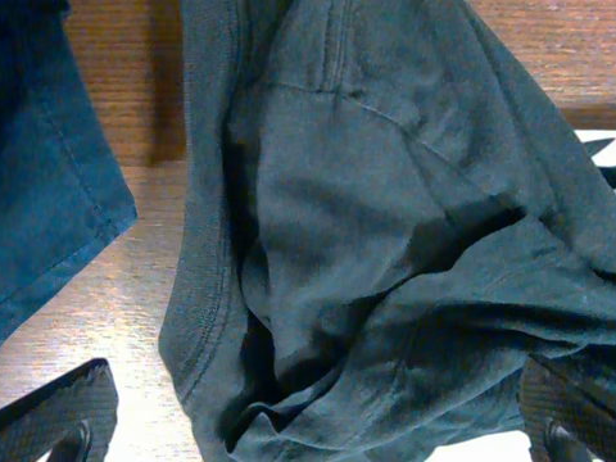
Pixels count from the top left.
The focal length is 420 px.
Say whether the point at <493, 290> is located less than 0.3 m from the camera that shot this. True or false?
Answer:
True
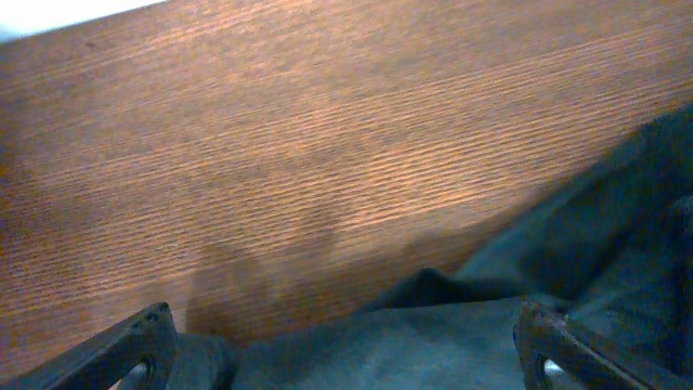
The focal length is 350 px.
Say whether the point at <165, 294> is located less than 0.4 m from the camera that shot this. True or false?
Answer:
True
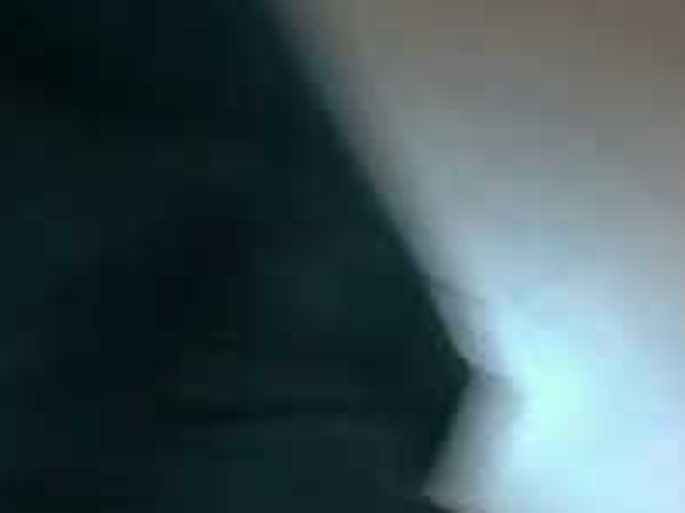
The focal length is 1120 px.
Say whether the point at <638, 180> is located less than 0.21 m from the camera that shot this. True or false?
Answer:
False
